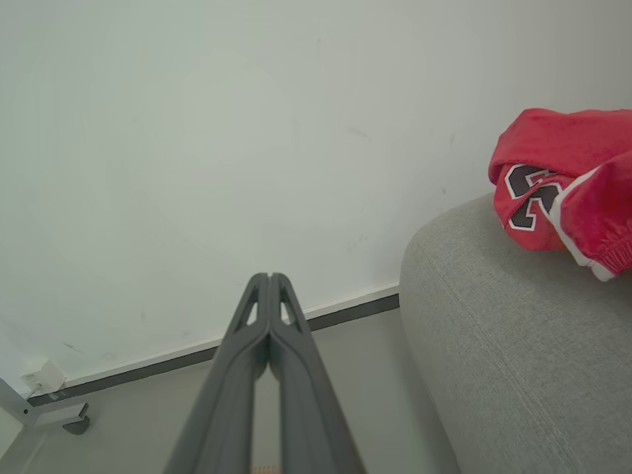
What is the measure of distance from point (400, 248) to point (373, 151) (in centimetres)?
22.2

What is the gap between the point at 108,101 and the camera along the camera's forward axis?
55.6 centimetres

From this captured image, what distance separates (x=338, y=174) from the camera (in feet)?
2.129

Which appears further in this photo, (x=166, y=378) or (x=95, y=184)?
(x=166, y=378)

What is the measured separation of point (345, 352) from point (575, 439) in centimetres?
55.9

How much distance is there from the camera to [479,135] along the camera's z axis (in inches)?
25.05

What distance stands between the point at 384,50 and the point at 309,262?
41.8 centimetres

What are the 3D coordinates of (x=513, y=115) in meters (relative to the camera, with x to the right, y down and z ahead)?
(0.347, -0.214, 0.625)

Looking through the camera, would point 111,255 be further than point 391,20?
Yes

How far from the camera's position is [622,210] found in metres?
0.217

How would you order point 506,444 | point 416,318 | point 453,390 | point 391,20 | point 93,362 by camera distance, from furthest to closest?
point 93,362 → point 391,20 → point 416,318 → point 453,390 → point 506,444

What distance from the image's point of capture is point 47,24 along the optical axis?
49.5 centimetres

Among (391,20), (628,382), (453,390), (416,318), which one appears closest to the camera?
(628,382)

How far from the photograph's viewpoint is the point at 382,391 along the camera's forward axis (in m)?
0.619

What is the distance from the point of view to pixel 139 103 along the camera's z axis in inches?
22.17

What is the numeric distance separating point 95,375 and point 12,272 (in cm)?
37.3

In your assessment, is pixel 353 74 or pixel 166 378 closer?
pixel 353 74

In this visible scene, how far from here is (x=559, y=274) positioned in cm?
28.0

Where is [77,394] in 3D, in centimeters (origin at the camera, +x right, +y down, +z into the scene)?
(-73.0, 48.3, 86.0)

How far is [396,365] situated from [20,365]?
1068mm

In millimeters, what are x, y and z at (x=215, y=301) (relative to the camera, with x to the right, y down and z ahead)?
(-247, 158, 762)

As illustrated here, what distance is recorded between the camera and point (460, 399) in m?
0.297

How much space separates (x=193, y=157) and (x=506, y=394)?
0.592m
